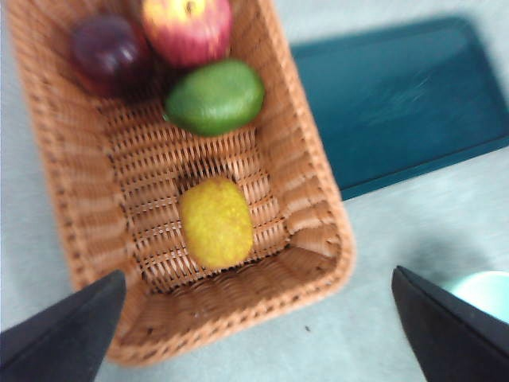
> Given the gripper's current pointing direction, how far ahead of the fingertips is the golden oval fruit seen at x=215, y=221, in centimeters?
13.4 centimeters
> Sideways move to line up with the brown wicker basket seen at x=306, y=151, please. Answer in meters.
0.035 meters right
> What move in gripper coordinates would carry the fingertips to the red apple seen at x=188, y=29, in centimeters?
5.4 centimeters left; 8.9 centimeters up; 18.7 centimeters forward
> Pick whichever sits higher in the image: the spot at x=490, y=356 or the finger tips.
The finger tips
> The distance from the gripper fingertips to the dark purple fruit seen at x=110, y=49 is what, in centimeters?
21.9 centimeters
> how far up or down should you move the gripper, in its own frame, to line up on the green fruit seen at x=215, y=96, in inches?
1.7 inches up
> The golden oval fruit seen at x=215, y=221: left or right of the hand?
Left
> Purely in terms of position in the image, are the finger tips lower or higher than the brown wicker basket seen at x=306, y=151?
Lower
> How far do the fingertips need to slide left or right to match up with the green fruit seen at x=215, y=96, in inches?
1.4 inches left
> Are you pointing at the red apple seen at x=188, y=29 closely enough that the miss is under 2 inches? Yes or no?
No
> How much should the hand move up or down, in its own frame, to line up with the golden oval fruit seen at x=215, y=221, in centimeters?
4.2 centimeters down
